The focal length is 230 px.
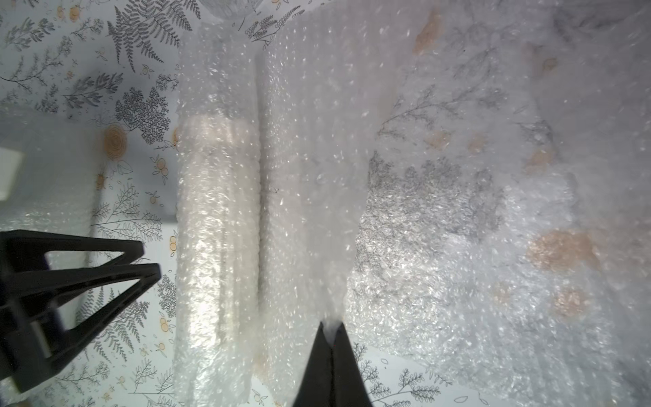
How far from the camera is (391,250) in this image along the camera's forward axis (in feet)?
0.678

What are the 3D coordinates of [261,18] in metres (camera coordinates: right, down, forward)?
(-0.067, -0.174, 0.228)

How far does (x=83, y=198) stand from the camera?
304 millimetres

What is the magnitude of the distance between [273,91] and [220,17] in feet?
0.325

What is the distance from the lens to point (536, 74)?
0.573 ft

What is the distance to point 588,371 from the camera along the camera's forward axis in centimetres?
17.5

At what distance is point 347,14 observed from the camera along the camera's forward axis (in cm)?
20.5

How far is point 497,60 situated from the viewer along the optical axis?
7.11 inches

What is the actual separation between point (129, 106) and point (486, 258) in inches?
16.24

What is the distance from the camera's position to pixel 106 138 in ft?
0.947

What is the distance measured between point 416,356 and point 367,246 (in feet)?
0.335

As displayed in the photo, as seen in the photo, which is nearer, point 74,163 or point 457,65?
point 457,65

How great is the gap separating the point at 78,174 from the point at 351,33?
384 mm

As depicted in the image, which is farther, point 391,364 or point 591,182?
point 391,364

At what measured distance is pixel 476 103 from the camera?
0.608 ft

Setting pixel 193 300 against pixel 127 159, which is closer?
pixel 193 300

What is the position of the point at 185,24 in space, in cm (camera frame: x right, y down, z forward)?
(-15.8, -18.6, 25.1)
